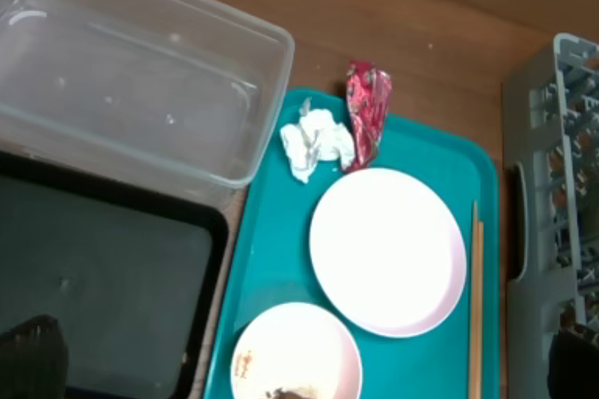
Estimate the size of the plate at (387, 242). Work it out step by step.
Actual span ≈ 18.3 cm
Edges: (388, 170), (388, 335)
Apparent span = 335 - 170 = 165 px
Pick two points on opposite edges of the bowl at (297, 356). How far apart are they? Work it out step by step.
Actual span ≈ 11.9 cm
Edges: (231, 373), (361, 373)
Apparent span = 361 - 231 = 130 px
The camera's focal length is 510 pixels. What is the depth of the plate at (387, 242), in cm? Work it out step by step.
Distance = focal length * actual span / apparent span = 510 * 18.3 / 165 = 56.6 cm
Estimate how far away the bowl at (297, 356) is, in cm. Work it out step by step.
Distance = focal length * actual span / apparent span = 510 * 11.9 / 130 = 46.7 cm
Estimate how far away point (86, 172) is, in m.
0.472
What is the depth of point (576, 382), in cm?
8.7
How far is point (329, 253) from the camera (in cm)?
54.6
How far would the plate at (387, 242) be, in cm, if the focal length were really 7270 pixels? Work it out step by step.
Distance = focal length * actual span / apparent span = 7270 * 18.3 / 165 = 806.3 cm
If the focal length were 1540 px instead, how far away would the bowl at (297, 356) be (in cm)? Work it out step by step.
Distance = focal length * actual span / apparent span = 1540 * 11.9 / 130 = 141.0 cm
